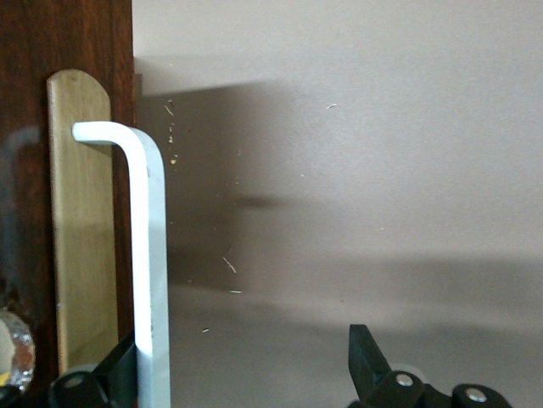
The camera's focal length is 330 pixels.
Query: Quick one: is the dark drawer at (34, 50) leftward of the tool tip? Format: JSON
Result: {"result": true}
